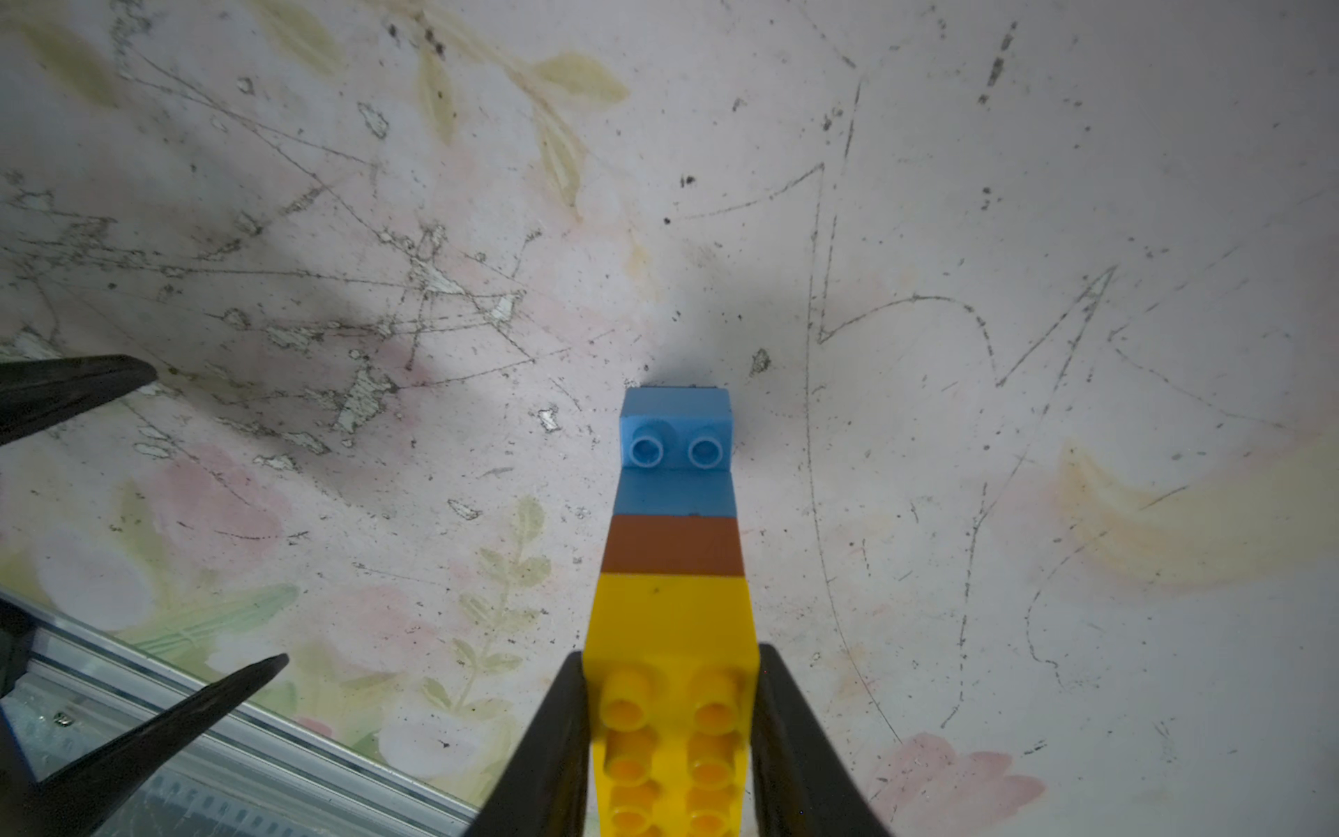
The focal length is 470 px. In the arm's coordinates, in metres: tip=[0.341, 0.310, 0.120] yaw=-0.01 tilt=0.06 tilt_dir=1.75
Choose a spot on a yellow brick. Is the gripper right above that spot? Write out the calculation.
Yellow brick: at (674, 623)
Spot straight below the gripper: (666, 678)
Gap right in the image ≈ 0.002 m
Gap up in the image ≈ 0.014 m
Image right, in the arm's axes = (cos(yaw), sin(yaw)) = (cos(-0.01), sin(-0.01)) = (1.000, -0.010)
Image up, in the arm's axes = (-sin(yaw), cos(yaw)) = (0.010, 1.000)
Move = gap right × image right + gap up × image up = 0.002 × (1.000, -0.010) + 0.014 × (0.010, 1.000) = (0.002, 0.014) m
New position = tip + move = (0.341, 0.310) + (0.002, 0.014) = (0.343, 0.324) m
Length of the move = √(0.002² + 0.014²) = 0.014 m
Lined up (within 0.02 m)? 0.014 < 0.02, so yes
